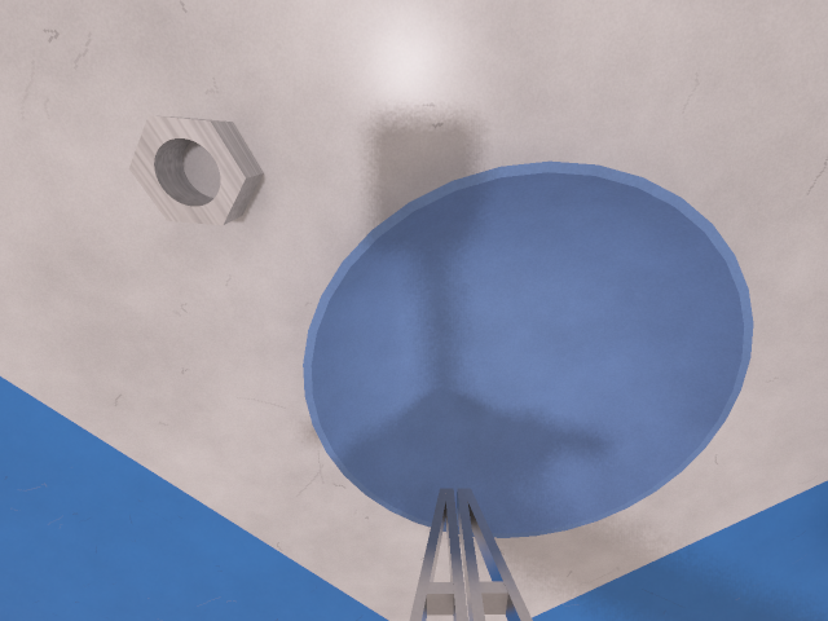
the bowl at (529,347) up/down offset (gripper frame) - 0.013 metres up.
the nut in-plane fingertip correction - 0.095 metres to the left / 0.082 metres up.
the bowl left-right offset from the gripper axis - 0.037 metres to the right.
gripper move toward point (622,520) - 0.104 metres to the right / 0.100 metres down / 0.071 metres forward.
